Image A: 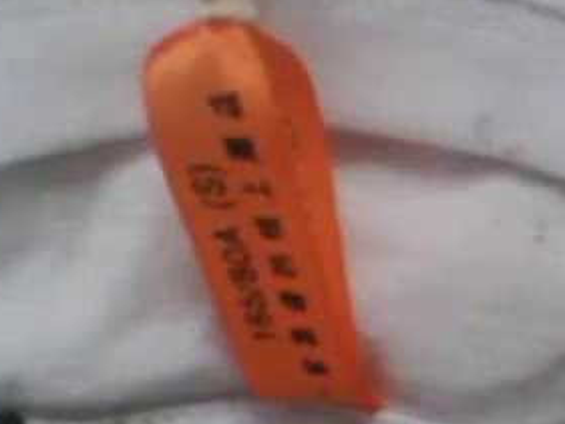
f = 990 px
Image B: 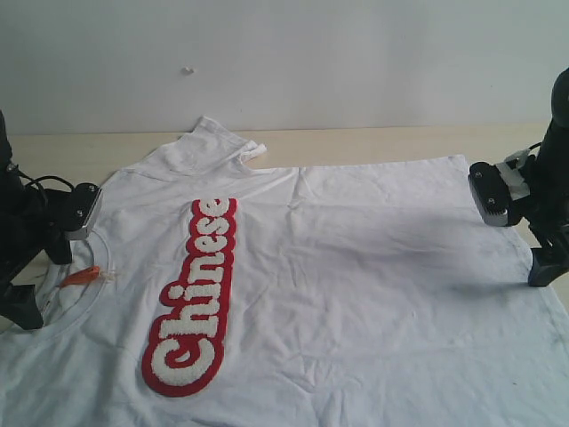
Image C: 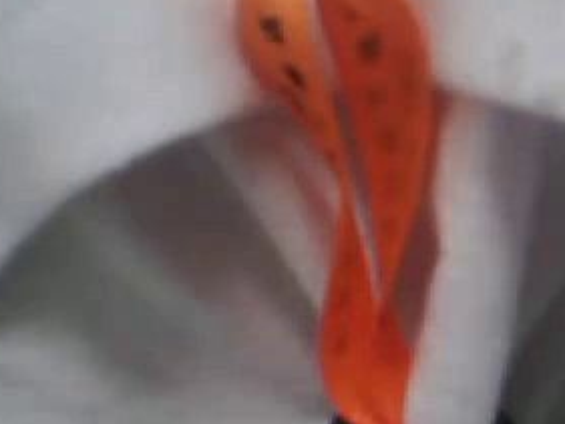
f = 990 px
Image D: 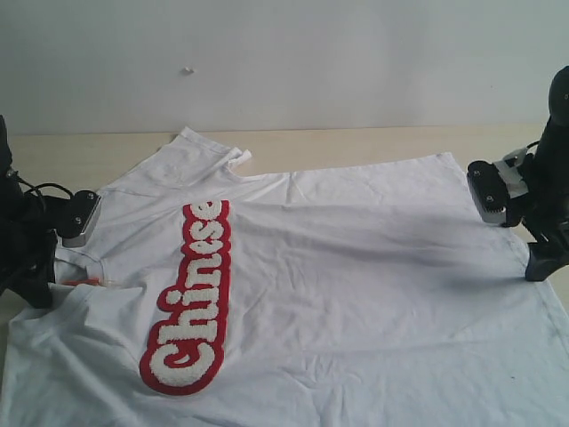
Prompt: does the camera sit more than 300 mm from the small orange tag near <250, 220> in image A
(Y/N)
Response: N.

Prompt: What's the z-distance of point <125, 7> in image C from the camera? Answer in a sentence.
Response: The distance from the camera to point <125, 7> in image C is 104 mm.

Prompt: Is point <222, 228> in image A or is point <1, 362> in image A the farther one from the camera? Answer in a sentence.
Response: Between point <222, 228> in image A and point <1, 362> in image A, the more distant from the lens is point <1, 362> in image A.

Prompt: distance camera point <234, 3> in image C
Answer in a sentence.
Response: The scene depth at point <234, 3> in image C is 103 mm.

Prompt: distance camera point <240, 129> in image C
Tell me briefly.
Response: The depth of point <240, 129> in image C is 107 mm.

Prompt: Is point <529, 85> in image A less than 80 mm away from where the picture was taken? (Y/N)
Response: N.

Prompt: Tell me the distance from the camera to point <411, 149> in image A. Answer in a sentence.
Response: The camera sees point <411, 149> in image A at a depth of 112 mm.

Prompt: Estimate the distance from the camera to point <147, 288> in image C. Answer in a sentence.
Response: The distance from the camera to point <147, 288> in image C is 116 mm.

